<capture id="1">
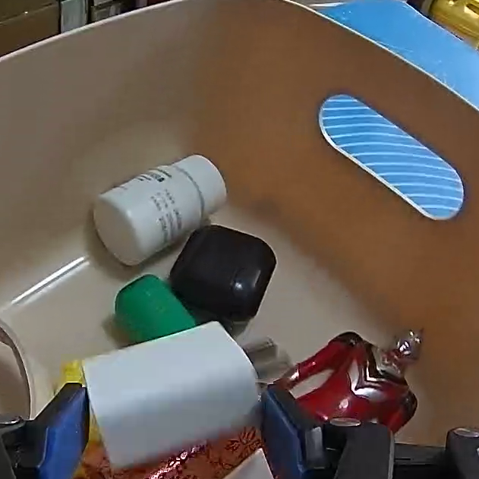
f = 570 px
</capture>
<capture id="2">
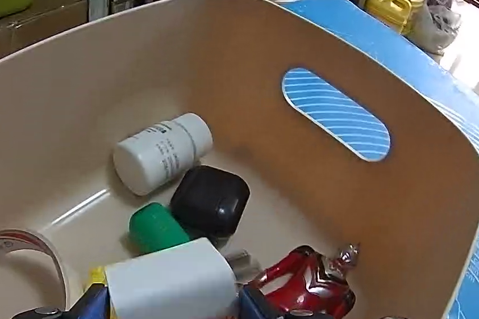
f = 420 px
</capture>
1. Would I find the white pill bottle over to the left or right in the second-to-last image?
Left.
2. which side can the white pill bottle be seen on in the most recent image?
Left.
